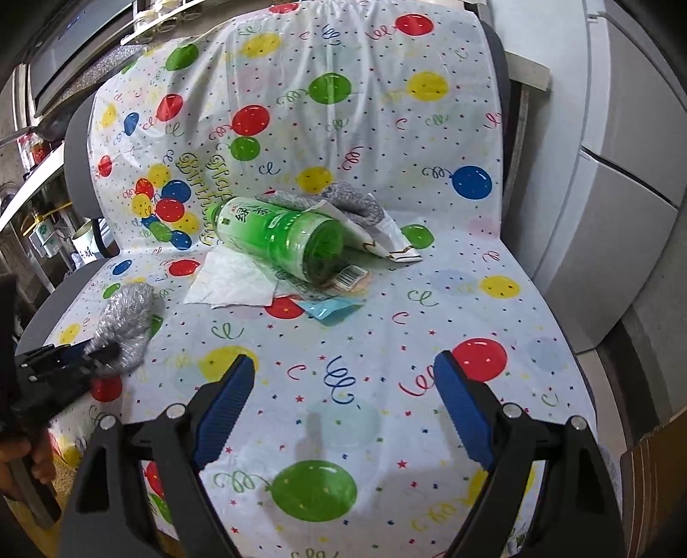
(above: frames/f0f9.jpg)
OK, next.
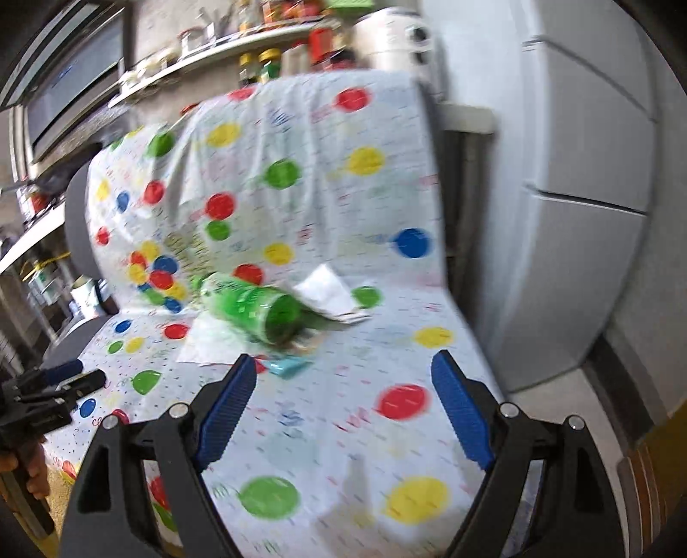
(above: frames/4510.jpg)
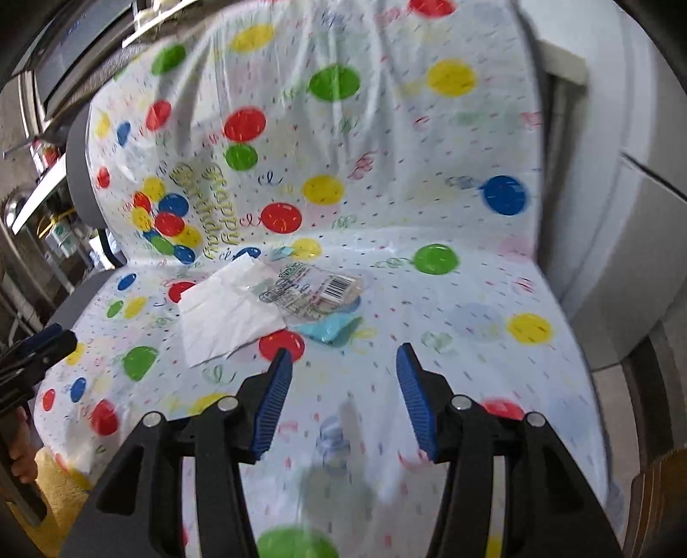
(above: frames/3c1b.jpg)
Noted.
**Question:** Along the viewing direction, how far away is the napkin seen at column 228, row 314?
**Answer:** roughly 23.8 cm

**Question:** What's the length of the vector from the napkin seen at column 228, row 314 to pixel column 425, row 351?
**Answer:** roughly 18.3 cm

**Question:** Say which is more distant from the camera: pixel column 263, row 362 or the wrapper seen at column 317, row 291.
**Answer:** the wrapper seen at column 317, row 291

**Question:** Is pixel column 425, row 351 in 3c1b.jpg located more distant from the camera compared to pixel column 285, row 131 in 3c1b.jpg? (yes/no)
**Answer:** no

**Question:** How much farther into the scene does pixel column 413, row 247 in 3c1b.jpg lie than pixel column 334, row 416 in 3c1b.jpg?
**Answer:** roughly 12.0 cm

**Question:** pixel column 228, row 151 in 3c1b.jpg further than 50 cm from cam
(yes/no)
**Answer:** no

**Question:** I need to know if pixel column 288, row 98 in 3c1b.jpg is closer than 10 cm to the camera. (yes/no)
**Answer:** no

